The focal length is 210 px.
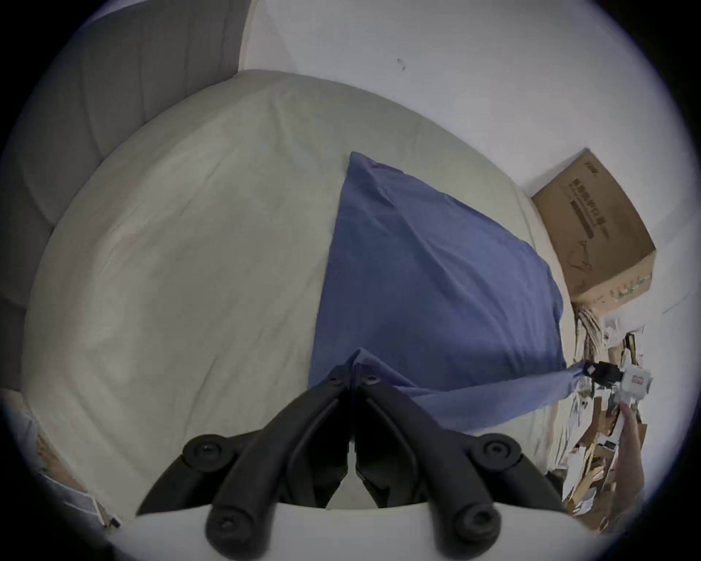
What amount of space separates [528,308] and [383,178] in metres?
0.392

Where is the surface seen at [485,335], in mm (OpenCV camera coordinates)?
(195, 79, 255)

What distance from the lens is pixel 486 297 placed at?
0.288 metres

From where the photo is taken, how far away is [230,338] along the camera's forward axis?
0.160 meters

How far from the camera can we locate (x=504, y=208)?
19.19 inches

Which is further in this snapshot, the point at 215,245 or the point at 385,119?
the point at 385,119

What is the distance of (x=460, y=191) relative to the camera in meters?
0.404

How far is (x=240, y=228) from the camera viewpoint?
20.3 centimetres

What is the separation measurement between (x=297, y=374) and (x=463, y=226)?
364 millimetres

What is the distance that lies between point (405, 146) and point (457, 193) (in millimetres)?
161

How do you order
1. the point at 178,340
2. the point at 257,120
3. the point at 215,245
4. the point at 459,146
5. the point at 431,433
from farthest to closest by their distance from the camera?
1. the point at 459,146
2. the point at 257,120
3. the point at 215,245
4. the point at 178,340
5. the point at 431,433

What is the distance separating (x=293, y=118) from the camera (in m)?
0.327

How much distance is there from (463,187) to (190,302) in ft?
1.819

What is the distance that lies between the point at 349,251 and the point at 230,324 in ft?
0.484

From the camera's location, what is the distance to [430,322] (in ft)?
0.762

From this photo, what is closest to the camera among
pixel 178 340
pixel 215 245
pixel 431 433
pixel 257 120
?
pixel 431 433

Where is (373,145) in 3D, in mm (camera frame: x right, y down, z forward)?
(45, -276, 360)

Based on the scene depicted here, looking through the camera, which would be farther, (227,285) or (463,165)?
(463,165)

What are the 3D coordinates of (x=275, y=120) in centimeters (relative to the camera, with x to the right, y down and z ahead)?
(-14.7, -31.4, 30.8)

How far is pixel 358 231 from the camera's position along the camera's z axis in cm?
25.0

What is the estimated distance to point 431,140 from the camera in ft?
1.626

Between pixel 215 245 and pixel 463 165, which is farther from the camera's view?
pixel 463 165

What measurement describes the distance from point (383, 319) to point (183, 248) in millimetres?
230
